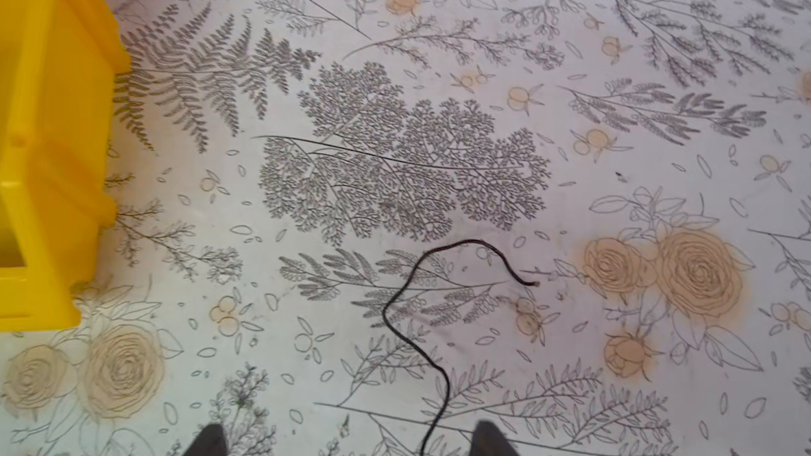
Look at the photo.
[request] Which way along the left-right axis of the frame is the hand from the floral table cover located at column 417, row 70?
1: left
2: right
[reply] 1
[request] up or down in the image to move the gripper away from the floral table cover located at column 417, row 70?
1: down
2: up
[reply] 1
